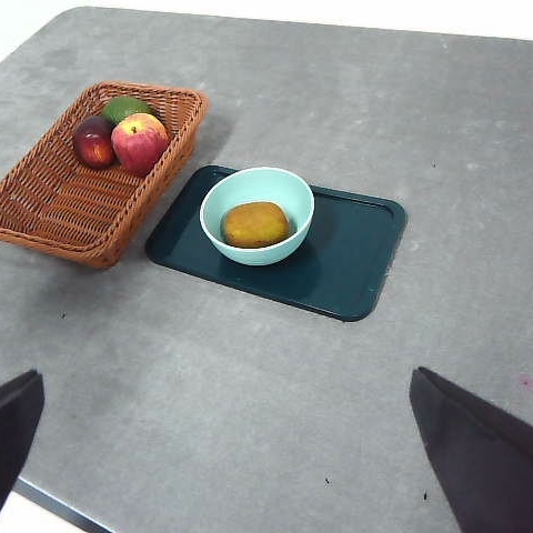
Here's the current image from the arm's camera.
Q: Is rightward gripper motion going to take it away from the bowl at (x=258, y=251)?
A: No.
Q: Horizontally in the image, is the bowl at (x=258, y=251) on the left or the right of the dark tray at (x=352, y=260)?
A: left
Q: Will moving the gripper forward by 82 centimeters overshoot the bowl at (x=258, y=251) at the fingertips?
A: Yes.
